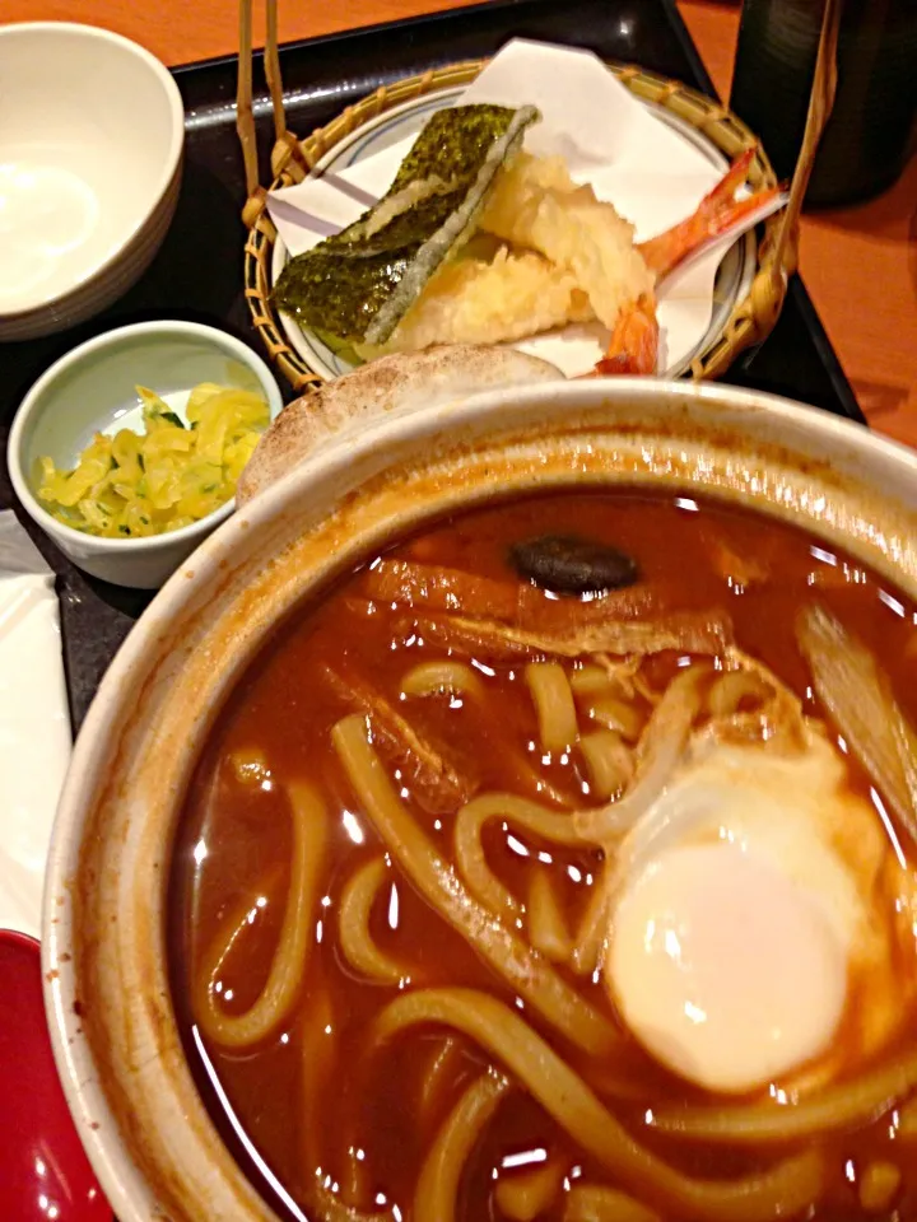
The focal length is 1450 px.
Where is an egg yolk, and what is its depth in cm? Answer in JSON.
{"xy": [726, 968], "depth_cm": 30.1}
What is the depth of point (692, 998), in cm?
29.8
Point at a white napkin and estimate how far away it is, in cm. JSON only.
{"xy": [589, 153], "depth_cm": 49.1}
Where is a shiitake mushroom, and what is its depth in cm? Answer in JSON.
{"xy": [572, 564], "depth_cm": 33.0}
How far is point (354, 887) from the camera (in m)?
0.305
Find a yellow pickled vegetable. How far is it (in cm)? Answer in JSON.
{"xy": [158, 466], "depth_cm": 44.5}
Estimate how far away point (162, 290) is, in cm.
49.5
